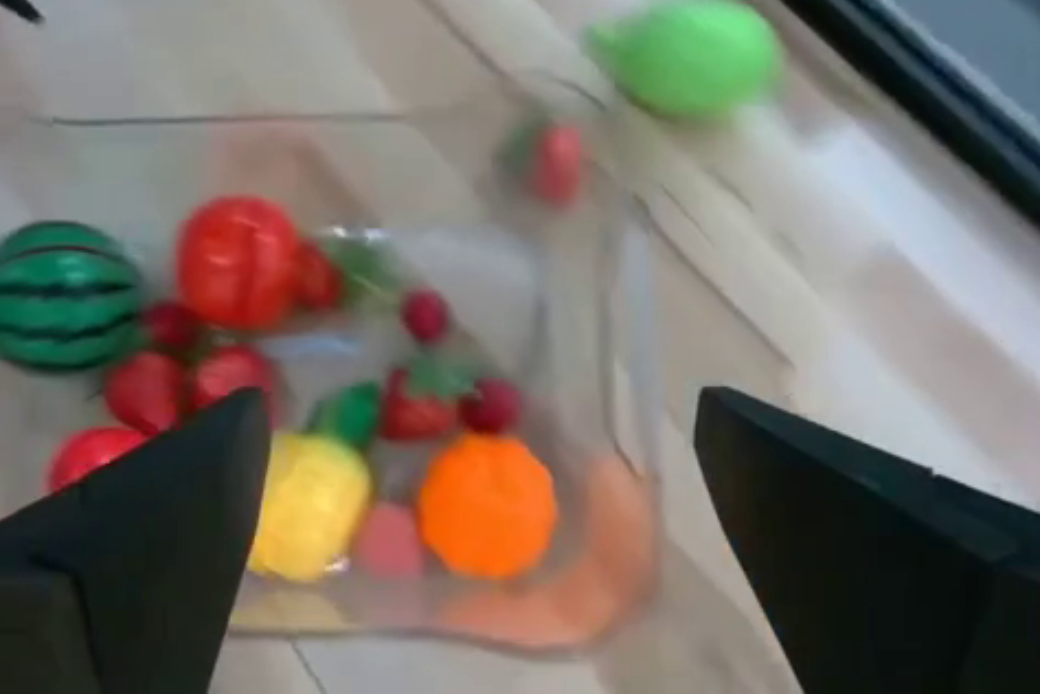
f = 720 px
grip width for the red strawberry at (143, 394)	3.1 cm.
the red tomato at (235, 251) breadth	4.3 cm.
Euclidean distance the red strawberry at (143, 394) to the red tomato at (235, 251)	6.6 cm.
